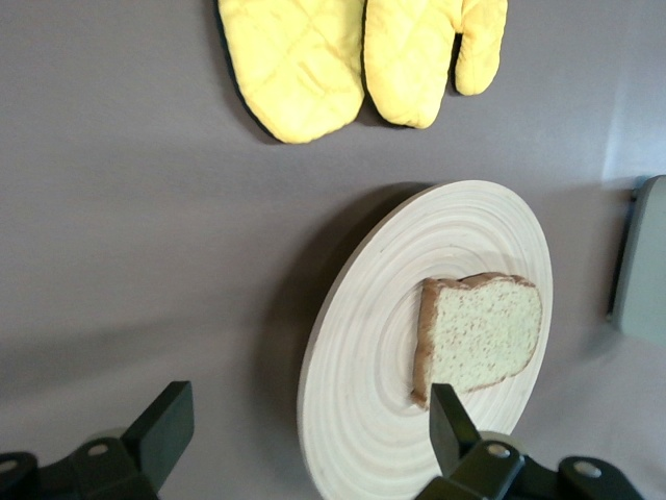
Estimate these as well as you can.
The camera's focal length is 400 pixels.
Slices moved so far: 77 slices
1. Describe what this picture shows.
A slice of bread sits on a round, pale wood-grained plate on a grey surface, with yellow quilted mitts above it, part of a grey object at the right edge and black gripper fingers at the bottom.
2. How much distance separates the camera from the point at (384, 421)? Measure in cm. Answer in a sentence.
The point at (384, 421) sits 34.4 cm from the camera.
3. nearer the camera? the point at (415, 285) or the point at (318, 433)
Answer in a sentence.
Looking at the point at (415, 285) and the point at (318, 433), what sits nearer the lens is the point at (318, 433).
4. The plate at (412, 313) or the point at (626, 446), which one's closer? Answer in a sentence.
Of the point at (626, 446) and the plate at (412, 313), the one in front from the camera's view is the plate at (412, 313).
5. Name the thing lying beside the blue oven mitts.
The mitts are yellow, not blue
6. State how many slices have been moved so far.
77 slices have been moved so far.
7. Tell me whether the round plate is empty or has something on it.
It has something on it
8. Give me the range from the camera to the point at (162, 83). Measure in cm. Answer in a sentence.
Judging by eye, the point at (162, 83) is 21.2 cm from the camera.
